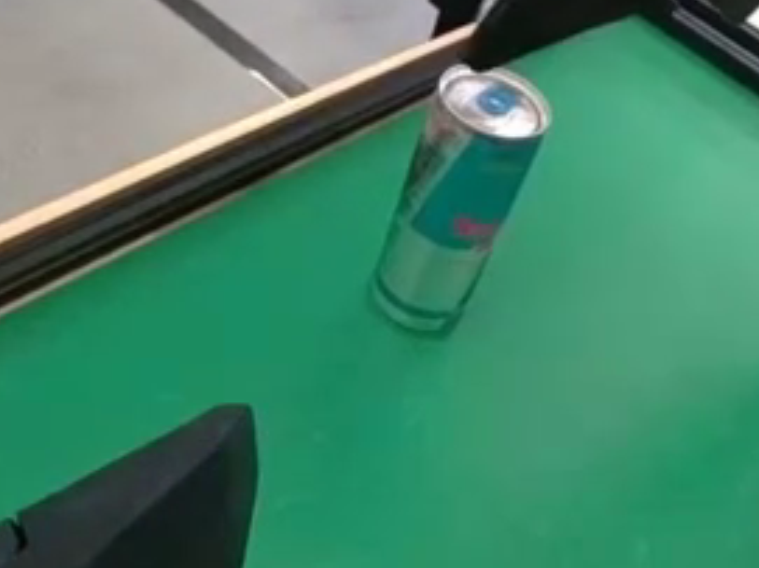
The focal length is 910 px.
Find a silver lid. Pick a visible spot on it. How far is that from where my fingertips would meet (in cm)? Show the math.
Where the fingertips would meet: pixel (539, 447), depth: about 11.0 cm
Silver lid: pixel (488, 99), depth: about 40.0 cm
Ahead = object depth - fingertip depth = 40.0 - 11.0 = 29.0 cm
Right of the fingertips: about 0.4 cm
Down from the fingertips: about -10.2 cm
Total distance = sqrt(ahead^2 + right^2 + down^2) = sqrt(29.0^2 + 0.4^2 + (-10.2)^2) = 30.7 cm
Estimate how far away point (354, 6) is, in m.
2.202
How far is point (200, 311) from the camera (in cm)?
44.6
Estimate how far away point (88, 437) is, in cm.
38.6
